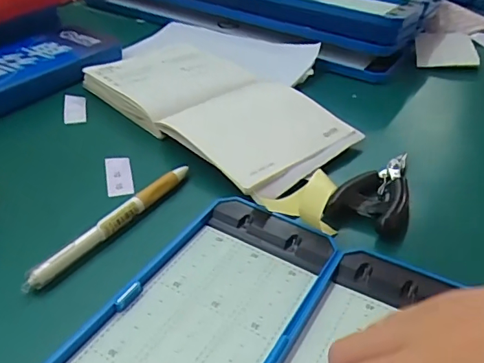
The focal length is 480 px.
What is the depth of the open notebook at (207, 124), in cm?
42.6
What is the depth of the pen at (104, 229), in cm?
31.0
